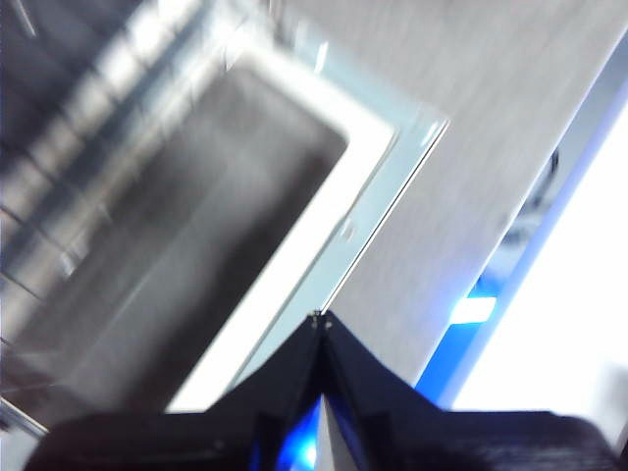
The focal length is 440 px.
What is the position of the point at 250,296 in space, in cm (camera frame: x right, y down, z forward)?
(-4.2, 3.6, 26.6)

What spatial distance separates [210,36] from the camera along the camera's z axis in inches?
11.62

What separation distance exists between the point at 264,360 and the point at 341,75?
20.2cm

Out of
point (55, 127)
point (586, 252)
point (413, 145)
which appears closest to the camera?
point (55, 127)

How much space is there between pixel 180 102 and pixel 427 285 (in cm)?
21.1

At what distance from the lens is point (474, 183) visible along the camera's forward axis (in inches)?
12.97

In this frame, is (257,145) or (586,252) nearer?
(257,145)

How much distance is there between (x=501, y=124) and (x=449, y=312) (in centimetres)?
14.7

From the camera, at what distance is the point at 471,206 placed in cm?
32.8

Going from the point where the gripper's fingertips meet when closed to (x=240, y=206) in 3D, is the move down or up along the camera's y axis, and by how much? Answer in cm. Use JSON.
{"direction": "up", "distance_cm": 5.0}

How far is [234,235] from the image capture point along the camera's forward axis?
0.979 ft

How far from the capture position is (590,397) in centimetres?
32.7

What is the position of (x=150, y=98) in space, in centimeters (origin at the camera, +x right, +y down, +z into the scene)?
(-11.2, -9.0, 29.3)

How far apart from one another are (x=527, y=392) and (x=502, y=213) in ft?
0.425

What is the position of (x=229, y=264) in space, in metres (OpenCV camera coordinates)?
(-0.062, 0.019, 0.296)

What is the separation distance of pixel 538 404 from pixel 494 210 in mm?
143

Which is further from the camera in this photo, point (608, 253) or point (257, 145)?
point (608, 253)

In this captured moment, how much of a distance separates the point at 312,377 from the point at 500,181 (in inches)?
10.93

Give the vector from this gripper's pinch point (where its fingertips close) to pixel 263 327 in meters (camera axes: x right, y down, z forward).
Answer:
(-0.035, 0.024, 0.139)

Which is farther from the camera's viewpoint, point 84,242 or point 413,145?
point 413,145

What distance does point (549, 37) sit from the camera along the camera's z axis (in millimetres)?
351

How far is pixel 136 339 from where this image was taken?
0.284 metres

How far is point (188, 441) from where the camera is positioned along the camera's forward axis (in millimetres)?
53

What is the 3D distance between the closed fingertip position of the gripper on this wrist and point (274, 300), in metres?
0.145

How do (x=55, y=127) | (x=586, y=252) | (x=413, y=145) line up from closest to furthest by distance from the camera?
(x=55, y=127) < (x=413, y=145) < (x=586, y=252)

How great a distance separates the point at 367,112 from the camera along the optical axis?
31.8 cm

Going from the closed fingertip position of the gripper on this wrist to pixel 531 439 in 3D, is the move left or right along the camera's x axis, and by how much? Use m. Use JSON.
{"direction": "right", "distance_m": 0.024}
